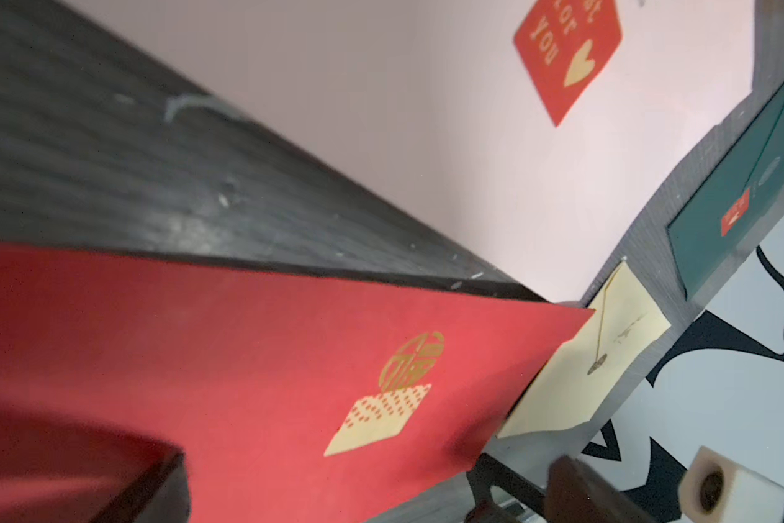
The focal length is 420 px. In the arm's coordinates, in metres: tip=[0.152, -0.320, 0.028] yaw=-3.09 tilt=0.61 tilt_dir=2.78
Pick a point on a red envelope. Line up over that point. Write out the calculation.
Red envelope: at (100, 352)
Spot straight below the gripper: (310, 410)
Offset right in the image ≈ -0.034 m
Offset up in the image ≈ 0.045 m
Image right, in the arm's axes = (cos(yaw), sin(yaw)) = (cos(-3.09), sin(-3.09)) = (-0.999, -0.052)
Image up, in the arm's axes = (-sin(yaw), cos(yaw)) = (0.052, -0.999)
Move = offset right * image right + offset up * image up = -0.034 * (-0.999, -0.052) + 0.045 * (0.052, -0.999) = (0.036, -0.043) m
New position = tip + move = (0.152, -0.320) + (0.036, -0.043) = (0.188, -0.363) m
Length of the move = sqrt(0.036^2 + (-0.043)^2) = 0.056 m
Lined up already (within 0.02 m)? 0.056 >= 0.02, so no
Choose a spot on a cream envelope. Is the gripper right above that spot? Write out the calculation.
Cream envelope: at (341, 10)
Spot straight below the gripper: (310, 410)
Offset right in the image ≈ 0.014 m
Offset up in the image ≈ 0.085 m
Image right, in the arm's axes = (cos(yaw), sin(yaw)) = (cos(-3.09), sin(-3.09)) = (-0.999, -0.052)
Image up, in the arm's axes = (-sin(yaw), cos(yaw)) = (0.052, -0.999)
Move = offset right * image right + offset up * image up = 0.014 * (-0.999, -0.052) + 0.085 * (0.052, -0.999) = (-0.010, -0.086) m
New position = tip + move = (0.152, -0.320) + (-0.010, -0.086) = (0.142, -0.406) m
Length of the move = sqrt((-0.010)^2 + (-0.086)^2) = 0.087 m
Lined up (within 0.02 m)? 0.087 >= 0.02, so no
